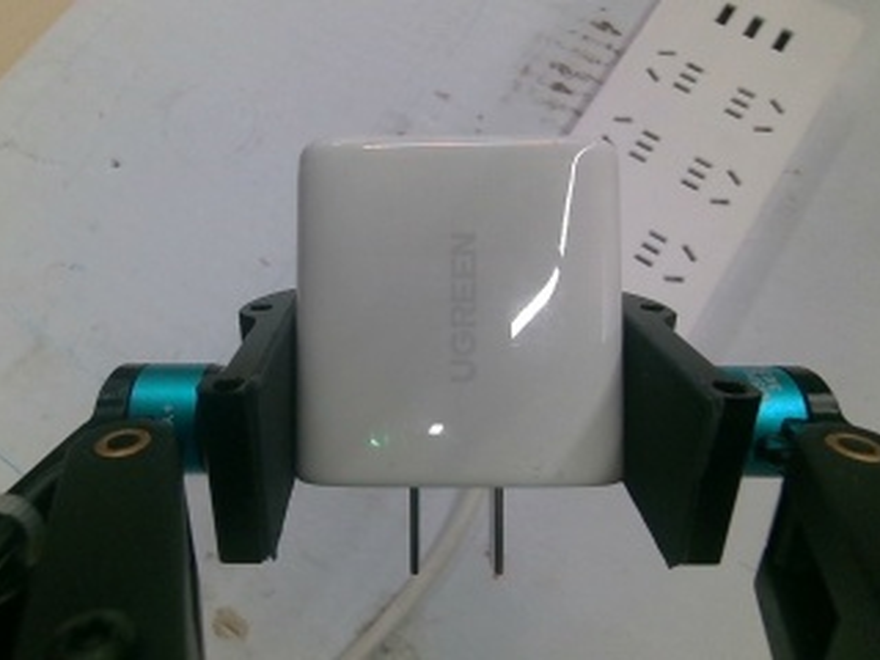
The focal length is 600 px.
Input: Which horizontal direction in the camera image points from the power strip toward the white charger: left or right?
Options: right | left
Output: left
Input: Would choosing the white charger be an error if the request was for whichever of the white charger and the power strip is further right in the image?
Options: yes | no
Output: yes
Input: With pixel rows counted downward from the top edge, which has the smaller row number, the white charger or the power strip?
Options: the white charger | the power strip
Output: the power strip
